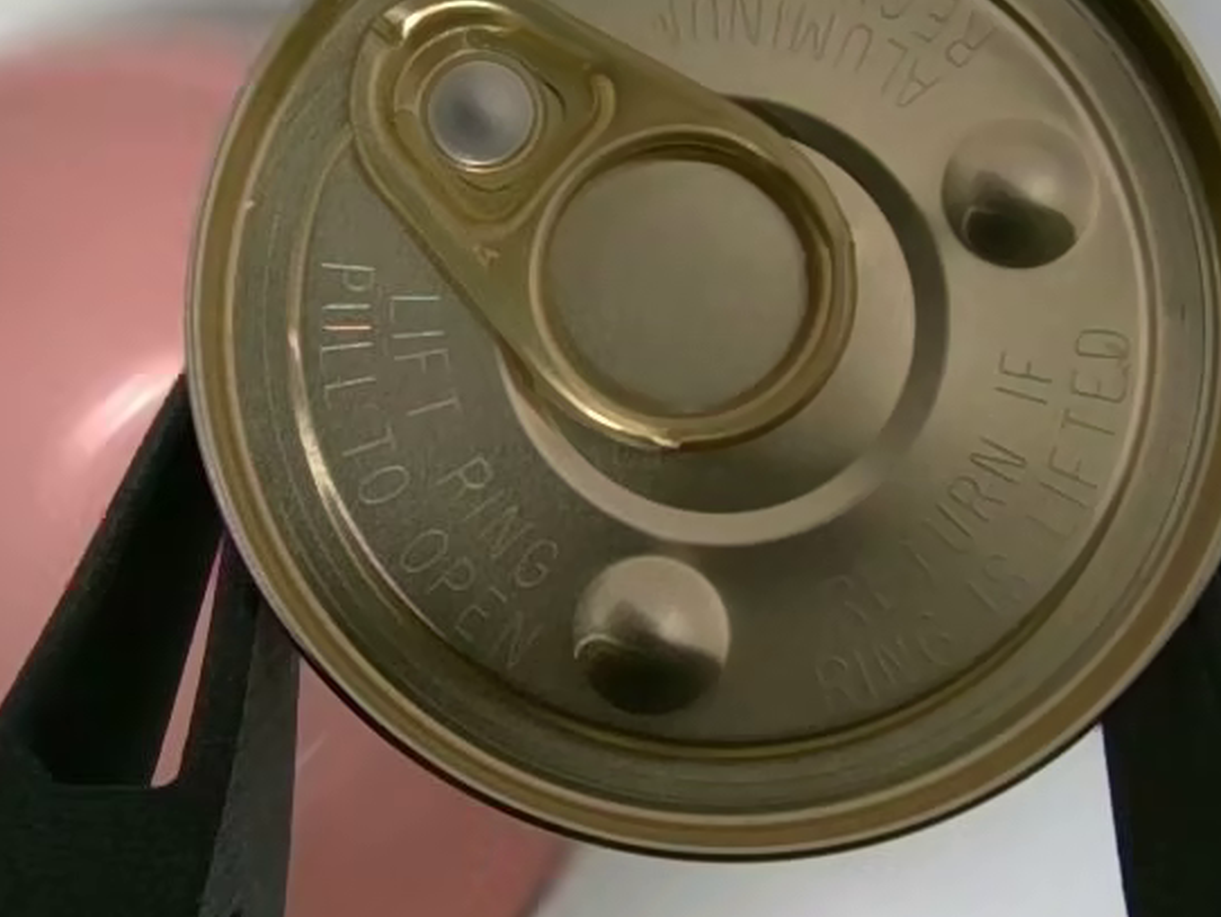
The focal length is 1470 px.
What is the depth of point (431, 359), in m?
0.096
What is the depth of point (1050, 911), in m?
0.255
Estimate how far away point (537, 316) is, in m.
0.093
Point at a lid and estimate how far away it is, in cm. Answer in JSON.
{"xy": [733, 294], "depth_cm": 9.4}
